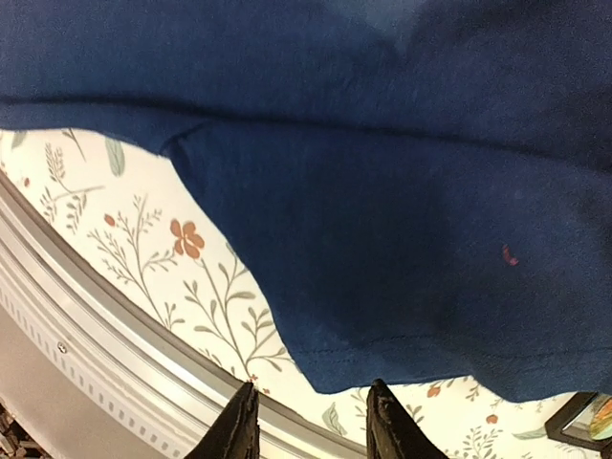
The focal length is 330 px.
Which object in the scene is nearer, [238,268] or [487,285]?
[487,285]

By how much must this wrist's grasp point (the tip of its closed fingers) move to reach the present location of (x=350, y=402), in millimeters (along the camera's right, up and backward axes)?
(20, -34, -52)

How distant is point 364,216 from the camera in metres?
0.104

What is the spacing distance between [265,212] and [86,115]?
99 millimetres

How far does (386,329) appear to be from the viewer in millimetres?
121

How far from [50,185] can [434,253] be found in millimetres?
204

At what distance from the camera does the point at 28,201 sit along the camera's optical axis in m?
0.162

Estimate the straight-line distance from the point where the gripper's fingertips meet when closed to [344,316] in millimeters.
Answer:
36

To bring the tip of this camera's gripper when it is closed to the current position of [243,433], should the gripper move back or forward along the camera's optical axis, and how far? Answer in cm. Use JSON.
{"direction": "back", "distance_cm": 2.1}

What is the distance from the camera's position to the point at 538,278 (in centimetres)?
9.3

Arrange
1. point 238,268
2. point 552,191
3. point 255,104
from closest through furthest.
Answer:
point 552,191 → point 255,104 → point 238,268

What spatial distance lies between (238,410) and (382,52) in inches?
4.56

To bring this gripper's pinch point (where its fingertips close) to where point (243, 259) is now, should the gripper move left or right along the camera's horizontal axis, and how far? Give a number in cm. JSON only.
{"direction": "left", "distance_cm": 2.6}

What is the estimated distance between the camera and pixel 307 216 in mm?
109

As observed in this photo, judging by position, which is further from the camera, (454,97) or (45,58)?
(45,58)

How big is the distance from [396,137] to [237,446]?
9.7cm

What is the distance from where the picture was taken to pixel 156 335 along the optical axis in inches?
6.36

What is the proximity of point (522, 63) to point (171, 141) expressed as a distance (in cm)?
12.8

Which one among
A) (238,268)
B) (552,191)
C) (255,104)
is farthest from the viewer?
(238,268)

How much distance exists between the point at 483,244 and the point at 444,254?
0.045ft

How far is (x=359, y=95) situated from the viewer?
4.00 inches

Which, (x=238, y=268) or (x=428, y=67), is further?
(x=238, y=268)

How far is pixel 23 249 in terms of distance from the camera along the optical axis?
0.176 meters

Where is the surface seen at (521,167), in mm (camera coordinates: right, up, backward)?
(67, 19, -86)

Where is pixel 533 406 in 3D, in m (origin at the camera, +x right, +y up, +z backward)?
(0.119, -0.094, -0.125)

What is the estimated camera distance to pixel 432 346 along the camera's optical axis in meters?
0.119

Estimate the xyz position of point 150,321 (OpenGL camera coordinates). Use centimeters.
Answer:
(-8.6, -5.1, -16.0)
